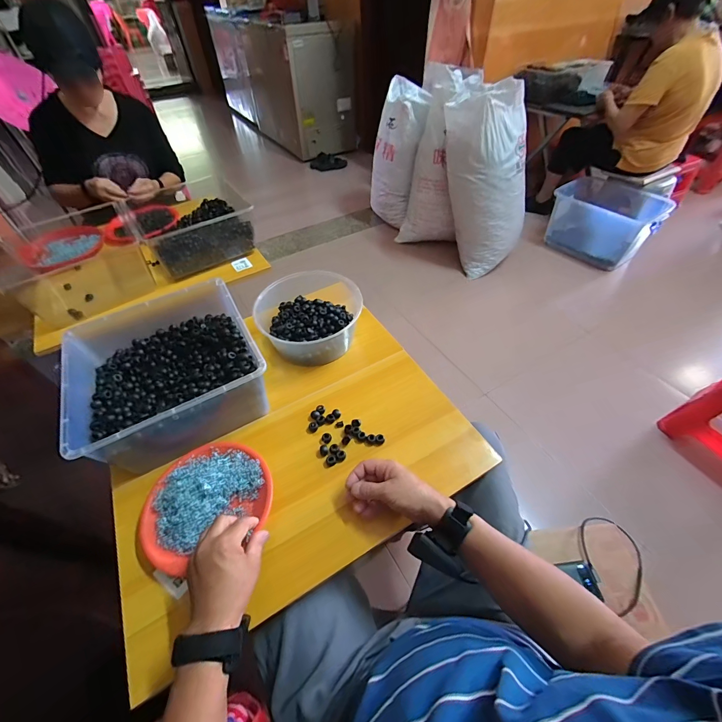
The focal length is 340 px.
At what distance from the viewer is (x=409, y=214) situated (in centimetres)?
168.4

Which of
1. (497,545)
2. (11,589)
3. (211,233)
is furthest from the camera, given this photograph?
(211,233)

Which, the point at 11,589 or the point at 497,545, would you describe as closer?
the point at 497,545

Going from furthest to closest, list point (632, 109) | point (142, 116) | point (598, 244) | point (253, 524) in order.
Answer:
point (598, 244)
point (632, 109)
point (142, 116)
point (253, 524)

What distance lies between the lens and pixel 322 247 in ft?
5.891

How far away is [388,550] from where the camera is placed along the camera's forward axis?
34.72 inches

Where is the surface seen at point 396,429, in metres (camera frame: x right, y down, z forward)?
(0.065, 0.125, 0.609)

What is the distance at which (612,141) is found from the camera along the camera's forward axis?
1391 mm

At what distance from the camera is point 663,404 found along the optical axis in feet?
3.592

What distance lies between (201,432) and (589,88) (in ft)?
7.144

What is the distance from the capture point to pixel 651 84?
1220mm

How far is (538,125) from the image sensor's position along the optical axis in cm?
167.1

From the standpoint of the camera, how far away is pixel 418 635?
1.362 feet

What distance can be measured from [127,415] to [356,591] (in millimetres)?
481

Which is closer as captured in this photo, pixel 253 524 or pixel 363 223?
pixel 253 524

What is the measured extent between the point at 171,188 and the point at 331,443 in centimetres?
117.9

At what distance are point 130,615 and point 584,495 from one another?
109.5 centimetres

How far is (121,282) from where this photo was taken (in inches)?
36.72

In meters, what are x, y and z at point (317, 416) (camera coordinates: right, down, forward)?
(-0.083, 0.103, 0.630)

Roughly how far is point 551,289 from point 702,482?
831mm

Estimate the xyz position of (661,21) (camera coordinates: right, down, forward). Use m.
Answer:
(1.052, -1.189, 1.174)

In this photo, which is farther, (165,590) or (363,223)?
(363,223)

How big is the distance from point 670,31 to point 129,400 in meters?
1.955
